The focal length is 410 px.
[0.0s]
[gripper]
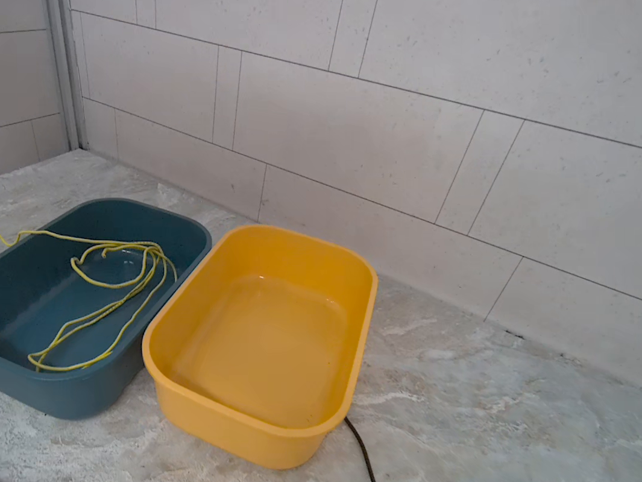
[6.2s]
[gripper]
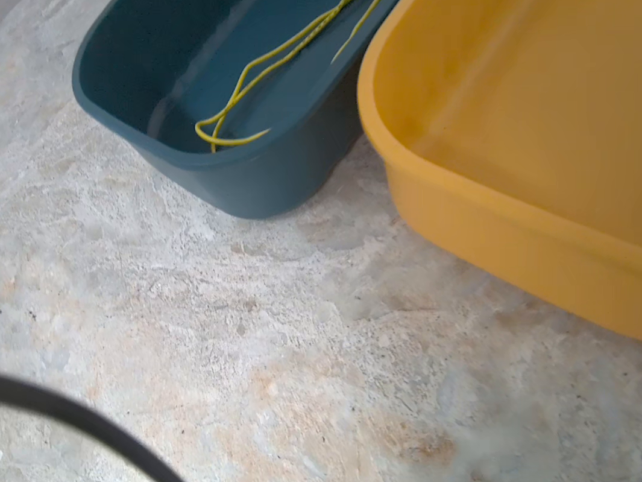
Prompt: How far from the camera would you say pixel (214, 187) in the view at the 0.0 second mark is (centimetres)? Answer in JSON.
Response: {"answer_cm": 65.4}

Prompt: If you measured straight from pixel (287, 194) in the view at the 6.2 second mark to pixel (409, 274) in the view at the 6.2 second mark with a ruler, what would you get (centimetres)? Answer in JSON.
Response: {"answer_cm": 6.8}

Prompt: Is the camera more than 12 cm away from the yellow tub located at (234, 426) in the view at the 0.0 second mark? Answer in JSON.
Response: {"answer": true}

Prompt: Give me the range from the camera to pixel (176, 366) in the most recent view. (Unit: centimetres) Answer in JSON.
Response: {"answer_cm": 20.1}

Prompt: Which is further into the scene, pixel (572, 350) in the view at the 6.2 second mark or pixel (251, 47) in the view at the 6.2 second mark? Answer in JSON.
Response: {"answer": "pixel (251, 47) in the view at the 6.2 second mark"}

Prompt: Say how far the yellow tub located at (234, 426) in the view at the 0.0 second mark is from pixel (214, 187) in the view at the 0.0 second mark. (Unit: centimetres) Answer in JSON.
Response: {"answer_cm": 45.9}

